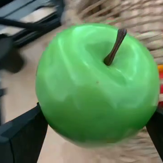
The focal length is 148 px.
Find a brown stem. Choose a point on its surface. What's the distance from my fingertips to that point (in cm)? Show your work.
Where the fingertips would meet: at (98, 107), depth ~ 10.9 cm
Brown stem: at (116, 45), depth ~ 7.6 cm
Forward = object depth - fingertip depth = 7.6 - 10.9 = -3.3 cm
Right of the fingertips ~ 0.6 cm
Down from the fingertips ~ -3.7 cm
Straight-line distance = sqrt(forward**2 + right**2 + down**2) = sqrt((-3.3)**2 + 0.6**2 + (-3.7)**2) = 5.0 cm
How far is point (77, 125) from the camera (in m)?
0.075
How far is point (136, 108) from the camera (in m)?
0.073
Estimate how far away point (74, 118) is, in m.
0.074
